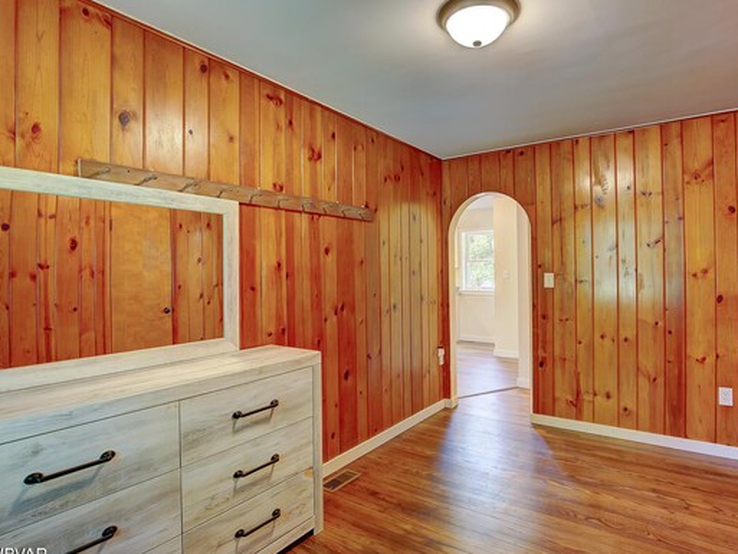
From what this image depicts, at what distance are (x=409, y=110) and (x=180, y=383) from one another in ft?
6.98

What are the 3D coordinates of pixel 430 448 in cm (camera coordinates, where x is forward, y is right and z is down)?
(305, 46, 126)

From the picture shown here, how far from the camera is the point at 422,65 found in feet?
6.98

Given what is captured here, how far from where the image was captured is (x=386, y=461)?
9.40 ft

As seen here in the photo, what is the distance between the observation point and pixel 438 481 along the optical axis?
8.41ft

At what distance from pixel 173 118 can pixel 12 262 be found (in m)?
0.88

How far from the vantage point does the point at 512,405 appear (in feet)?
13.0

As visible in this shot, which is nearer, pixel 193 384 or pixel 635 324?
pixel 193 384

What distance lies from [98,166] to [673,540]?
3052 millimetres

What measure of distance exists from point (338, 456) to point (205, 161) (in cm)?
197

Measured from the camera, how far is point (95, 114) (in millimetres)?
1723

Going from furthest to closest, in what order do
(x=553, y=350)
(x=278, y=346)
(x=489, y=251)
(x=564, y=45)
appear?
(x=489, y=251) → (x=553, y=350) → (x=278, y=346) → (x=564, y=45)

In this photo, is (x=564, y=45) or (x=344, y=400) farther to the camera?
(x=344, y=400)

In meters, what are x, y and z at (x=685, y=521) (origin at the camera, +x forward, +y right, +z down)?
(2.05, 1.62, 1.25)

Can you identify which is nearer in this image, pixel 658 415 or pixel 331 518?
pixel 331 518

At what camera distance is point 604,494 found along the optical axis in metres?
2.34

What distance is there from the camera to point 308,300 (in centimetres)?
259

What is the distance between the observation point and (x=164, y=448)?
1.51 metres

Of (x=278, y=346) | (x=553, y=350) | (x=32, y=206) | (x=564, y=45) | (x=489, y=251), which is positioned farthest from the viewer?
(x=489, y=251)

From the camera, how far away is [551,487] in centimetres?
245

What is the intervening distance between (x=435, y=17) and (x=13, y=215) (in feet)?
5.73

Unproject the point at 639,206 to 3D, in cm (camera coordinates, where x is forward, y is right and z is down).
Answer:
(301, 202, -53)

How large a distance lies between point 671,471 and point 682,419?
0.50 meters
